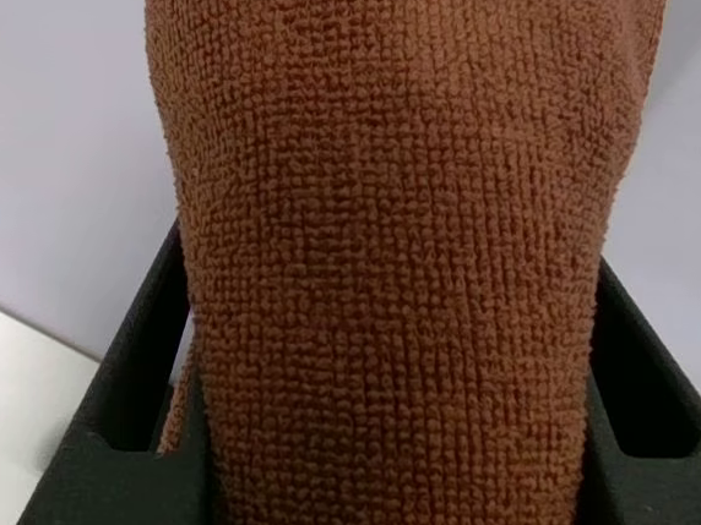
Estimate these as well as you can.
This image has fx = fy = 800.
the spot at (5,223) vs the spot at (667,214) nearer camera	The spot at (667,214)
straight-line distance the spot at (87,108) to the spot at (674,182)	217 mm
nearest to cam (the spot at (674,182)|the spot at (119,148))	The spot at (674,182)
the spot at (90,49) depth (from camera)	287 mm
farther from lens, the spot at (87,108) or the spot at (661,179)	The spot at (87,108)
